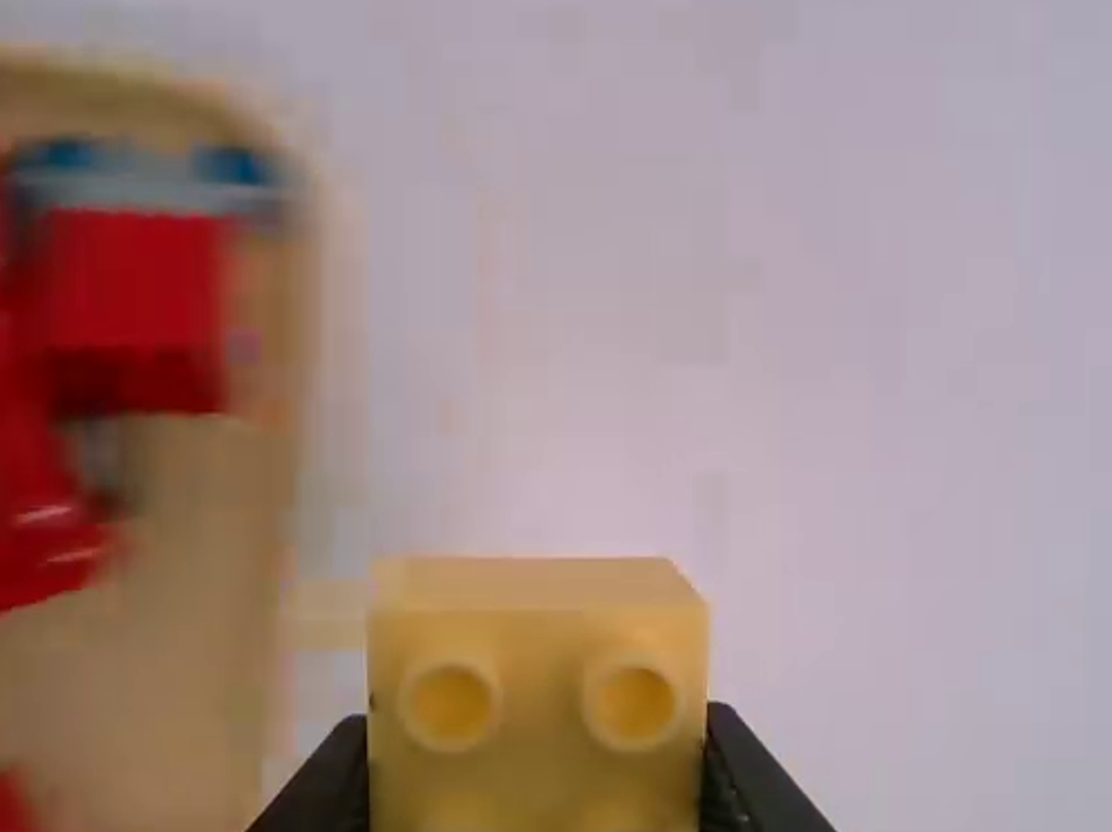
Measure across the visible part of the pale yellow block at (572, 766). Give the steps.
Actual span ≈ 3.0 cm
Opposite edges: (372, 766), (699, 766)
Apparent span = 699 - 372 = 327 px
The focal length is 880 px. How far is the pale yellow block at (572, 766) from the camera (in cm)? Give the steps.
Distance = focal length · actual span / apparent span = 880 · 3.0 / 327 = 8.1 cm
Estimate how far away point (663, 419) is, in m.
0.21
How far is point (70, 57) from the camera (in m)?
0.18
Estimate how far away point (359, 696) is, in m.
0.20
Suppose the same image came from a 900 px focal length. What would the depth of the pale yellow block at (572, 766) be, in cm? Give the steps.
Distance = focal length · actual span / apparent span = 900 · 3.0 / 327 = 8.3 cm
